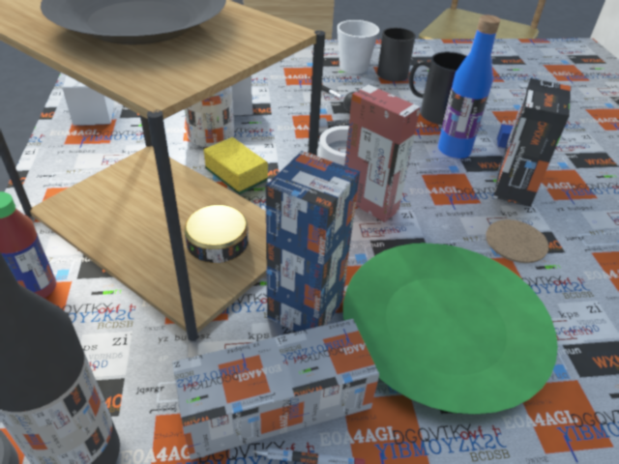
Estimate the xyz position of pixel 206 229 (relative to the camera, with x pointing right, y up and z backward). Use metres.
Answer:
(-0.136, 0.003, -0.709)

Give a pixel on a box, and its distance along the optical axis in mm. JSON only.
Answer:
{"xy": [273, 387], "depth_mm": 516}

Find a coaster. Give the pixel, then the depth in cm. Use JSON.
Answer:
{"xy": [516, 241], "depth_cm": 78.0}

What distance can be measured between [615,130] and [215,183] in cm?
76.6

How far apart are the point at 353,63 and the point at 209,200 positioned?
0.512 metres

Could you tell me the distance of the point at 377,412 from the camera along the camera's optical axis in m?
0.576

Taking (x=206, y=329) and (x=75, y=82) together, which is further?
(x=75, y=82)

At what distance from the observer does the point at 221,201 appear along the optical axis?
80.7 cm

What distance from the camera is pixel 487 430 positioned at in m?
0.566

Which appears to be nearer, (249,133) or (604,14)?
(249,133)

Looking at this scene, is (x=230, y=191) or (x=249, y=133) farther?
(x=249, y=133)

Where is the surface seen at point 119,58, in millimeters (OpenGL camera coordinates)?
(-177, 162, -501)

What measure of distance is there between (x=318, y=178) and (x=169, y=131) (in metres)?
0.511

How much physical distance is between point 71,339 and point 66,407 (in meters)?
0.060

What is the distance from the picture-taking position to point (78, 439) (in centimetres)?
45.3

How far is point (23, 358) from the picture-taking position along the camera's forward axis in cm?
37.4

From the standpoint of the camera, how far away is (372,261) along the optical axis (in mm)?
718

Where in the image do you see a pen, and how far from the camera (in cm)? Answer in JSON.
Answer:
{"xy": [307, 456], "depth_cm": 52.7}

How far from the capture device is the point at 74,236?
2.421ft

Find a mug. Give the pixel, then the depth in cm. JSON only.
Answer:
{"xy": [396, 54], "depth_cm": 109.5}

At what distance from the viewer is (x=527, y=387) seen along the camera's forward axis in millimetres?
589
